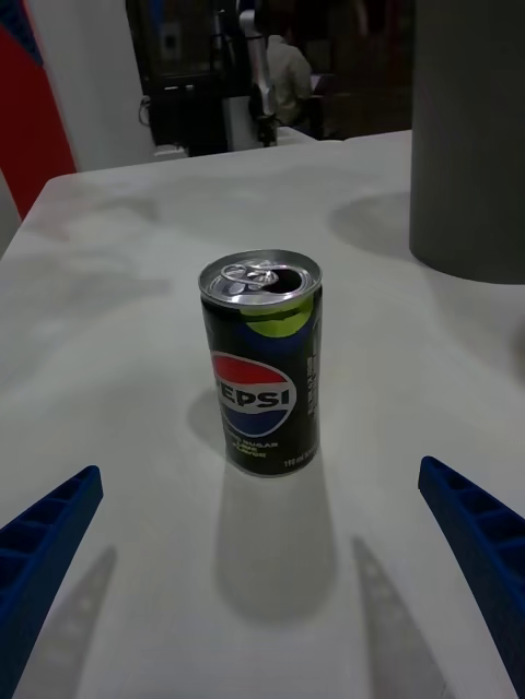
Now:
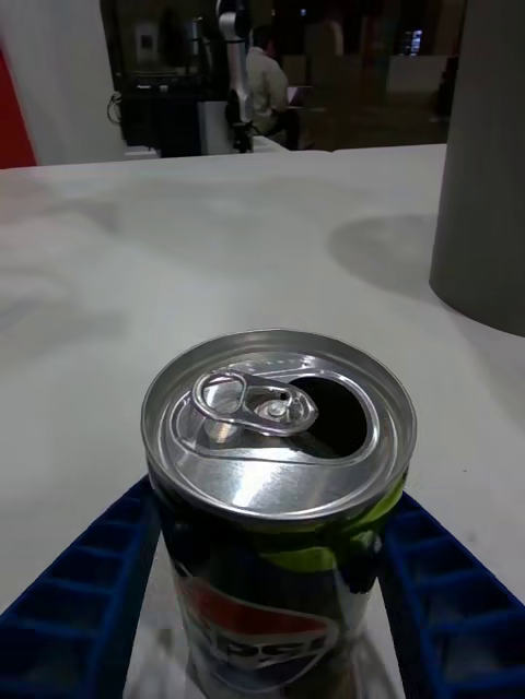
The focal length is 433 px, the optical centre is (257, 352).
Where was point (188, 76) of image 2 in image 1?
[212, 73]
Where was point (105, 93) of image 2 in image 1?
[136, 98]
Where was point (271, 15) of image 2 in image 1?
[293, 1]
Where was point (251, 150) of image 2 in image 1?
[274, 142]
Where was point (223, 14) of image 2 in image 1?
[243, 12]
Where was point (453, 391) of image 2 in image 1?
[411, 320]
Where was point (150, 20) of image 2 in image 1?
[173, 19]
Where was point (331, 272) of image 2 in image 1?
[330, 242]
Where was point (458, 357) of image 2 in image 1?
[421, 298]
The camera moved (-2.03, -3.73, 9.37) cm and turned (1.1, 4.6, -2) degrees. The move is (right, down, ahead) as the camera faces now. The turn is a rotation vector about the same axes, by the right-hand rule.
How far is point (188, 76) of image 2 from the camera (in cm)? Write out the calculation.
Match in image 1: (212, 73)
Lens distortion: too large to triangulate
Depth ≈ 211.5 cm
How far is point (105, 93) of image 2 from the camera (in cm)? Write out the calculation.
Match in image 1: (136, 98)
Lens distortion: too large to triangulate
Depth ≈ 203.2 cm
